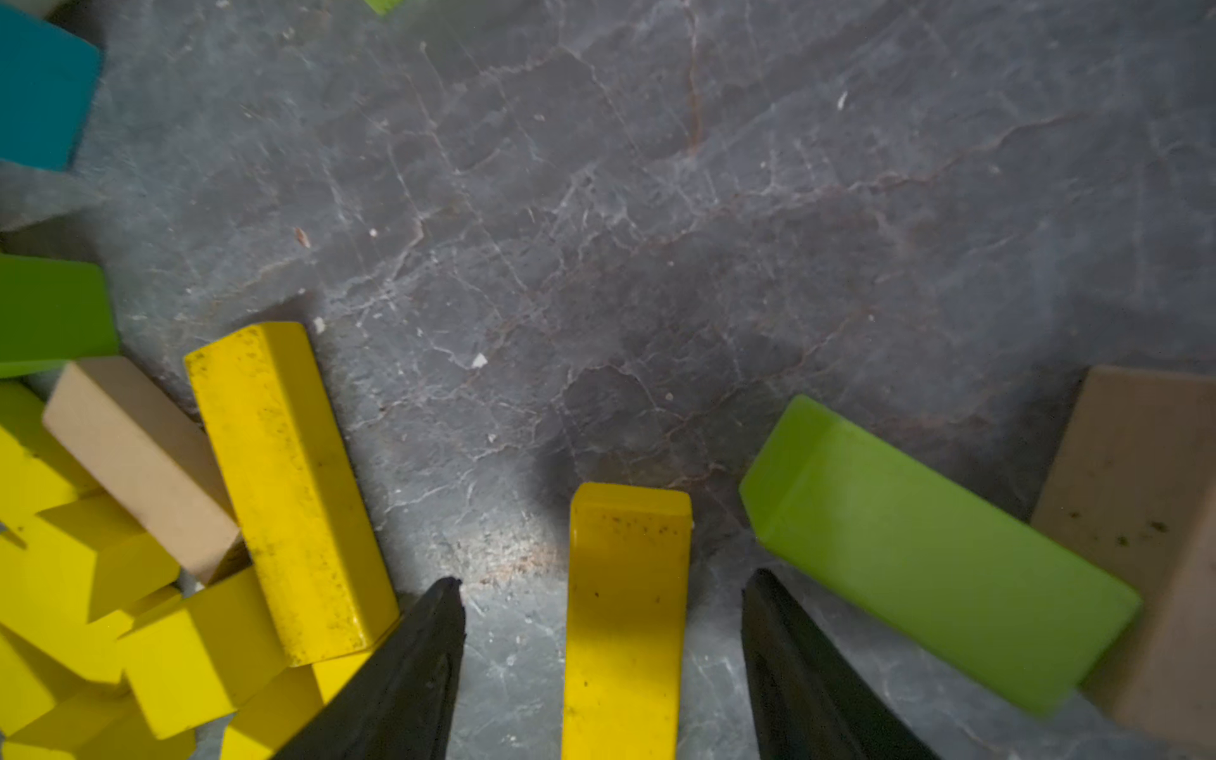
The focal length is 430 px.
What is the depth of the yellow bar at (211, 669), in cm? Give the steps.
Actual size ~ 3.0 cm
Edges: (180, 603), (231, 712)
Size in pixels = sqrt((231 - 180)**2 + (712 - 603)**2) = 120 px
Depth = focal length * actual size / size in pixels = 430 * 3.0 / 120 = 10.8 cm
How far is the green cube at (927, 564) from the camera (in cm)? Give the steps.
Actual size ~ 2.7 cm
Edges: (891, 625), (971, 493)
Size in pixels = sqrt((971 - 891)**2 + (625 - 493)**2) = 154 px
Depth = focal length * actual size / size in pixels = 430 * 2.7 / 154 = 7.5 cm
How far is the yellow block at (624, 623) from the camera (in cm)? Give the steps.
Actual size ~ 3.0 cm
Edges: (567, 621), (684, 626)
Size in pixels = sqrt((684 - 567)**2 + (626 - 621)**2) = 117 px
Depth = focal length * actual size / size in pixels = 430 * 3.0 / 117 = 11.0 cm
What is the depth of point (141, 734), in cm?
14.0
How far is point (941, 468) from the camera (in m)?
0.104
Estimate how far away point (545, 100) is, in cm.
11.3
